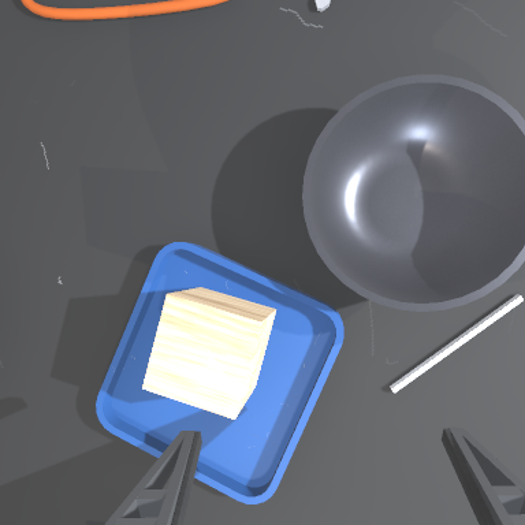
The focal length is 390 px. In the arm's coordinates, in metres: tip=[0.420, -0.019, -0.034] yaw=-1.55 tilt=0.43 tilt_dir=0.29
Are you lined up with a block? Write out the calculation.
Block: pixel (208, 350)
Where the gripper would land: (326, 375)
Gap right in the picture: about -0.042 m
Gap up in the picture: about 0.021 m
Picture right, in the arm's axes = (cos(yaw), sin(yaw)) = (cos(-1.55), sin(-1.55)) = (0.021, -1.000)
Picture up, in the arm's axes = (-sin(yaw), cos(yaw)) = (1.000, 0.021)
Move = gap right * picture right + gap up * picture up = -0.042 * (0.021, -1.000) + 0.021 * (1.000, 0.021) = (0.020, 0.042) m
New position = tip + move = (0.420, -0.019) + (0.020, 0.042) = (0.440, 0.023) m
Length of the move = sqrt(0.020^2 + 0.042^2) = 0.047 m
Lined up (within 0.02 m)? 0.047 >= 0.02, so no
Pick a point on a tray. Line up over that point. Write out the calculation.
Tray: pixel (278, 393)
Where the gripper would land: (326, 375)
Gap right in the picture: about -0.021 m
Gap up in the picture: about -0.007 m
Picture right, in the arm's axes = (cos(yaw), sin(yaw)) = (cos(-1.55), sin(-1.55)) = (0.021, -1.000)
Picture up, in the arm's axes = (-sin(yaw), cos(yaw)) = (1.000, 0.021)
Move = gap right * picture right + gap up * picture up = -0.021 * (0.021, -1.000) + (-0.007) * (1.000, 0.021) = (-0.007, 0.021) m
New position = tip + move = (0.420, -0.019) + (-0.007, 0.021) = (0.413, 0.002) m
Length of the move = sqrt((-0.007)^2 + 0.021^2) = 0.022 m
Lined up already (within 0.02 m)? 0.022 >= 0.02, so no
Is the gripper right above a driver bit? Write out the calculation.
Driver bit: pixel (457, 342)
Where the gripper would land: (326, 375)
Gap right in the picture: about 0.057 m
Gap up in the picture: about 0.017 m
Picture right, in the arm's axes = (cos(yaw), sin(yaw)) = (cos(-1.55), sin(-1.55)) = (0.021, -1.000)
Picture up, in the arm's axes = (-sin(yaw), cos(yaw)) = (1.000, 0.021)
Move = gap right * picture right + gap up * picture up = 0.057 * (0.021, -1.000) + 0.017 * (1.000, 0.021) = (0.018, -0.057) m
New position = tip + move = (0.420, -0.019) + (0.018, -0.057) = (0.438, -0.076) m
Length of the move = sqrt(0.018^2 + (-0.057)^2) = 0.060 m
Lined up (within 0.02 m)? 0.060 >= 0.02, so no
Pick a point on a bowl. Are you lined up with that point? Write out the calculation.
Bowl: pixel (425, 193)
Where the gripper would land: (326, 375)
Gap right in the picture: about 0.045 m
Gap up in the picture: about 0.082 m
Picture right, in the arm's axes = (cos(yaw), sin(yaw)) = (cos(-1.55), sin(-1.55)) = (0.021, -1.000)
Picture up, in the arm's axes = (-sin(yaw), cos(yaw)) = (1.000, 0.021)
Move = gap right * picture right + gap up * picture up = 0.045 * (0.021, -1.000) + 0.082 * (1.000, 0.021) = (0.083, -0.043) m
New position = tip + move = (0.420, -0.019) + (0.083, -0.043) = (0.503, -0.062) m
Length of the move = sqrt(0.083^2 + (-0.043)^2) = 0.093 m
Lined up (within 0.02 m)? 0.093 >= 0.02, so no
